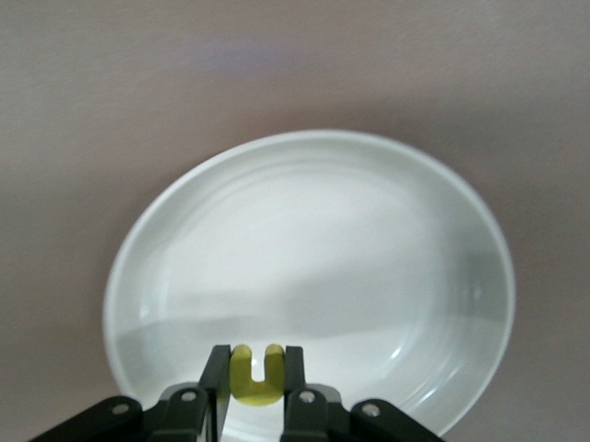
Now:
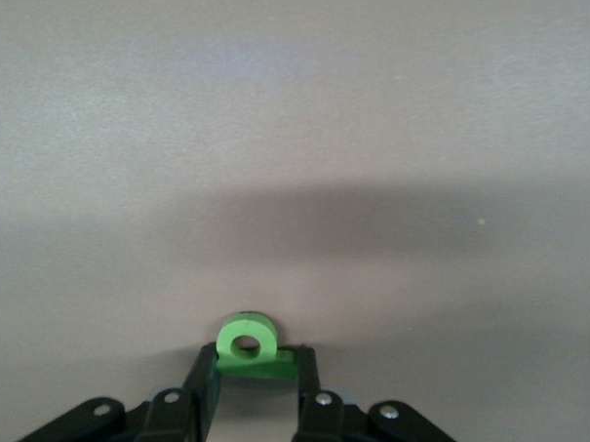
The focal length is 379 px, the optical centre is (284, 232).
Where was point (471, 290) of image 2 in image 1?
out of view
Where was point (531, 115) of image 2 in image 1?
out of view
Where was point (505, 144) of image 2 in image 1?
out of view
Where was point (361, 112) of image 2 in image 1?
out of view
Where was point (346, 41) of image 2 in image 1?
out of view
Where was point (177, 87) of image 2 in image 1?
out of view
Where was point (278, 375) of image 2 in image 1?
moved
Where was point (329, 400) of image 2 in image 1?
on the gripper
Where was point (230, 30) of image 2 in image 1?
out of view
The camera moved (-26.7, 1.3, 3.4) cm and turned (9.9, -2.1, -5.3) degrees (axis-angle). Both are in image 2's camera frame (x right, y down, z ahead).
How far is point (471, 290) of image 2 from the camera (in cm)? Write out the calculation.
Same point in image 1: out of view, so can't triangulate
Estimated depth ≈ 15.6 cm
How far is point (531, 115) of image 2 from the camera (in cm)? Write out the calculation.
Same point in image 1: out of view, so can't triangulate
Estimated depth ≈ 14.5 cm
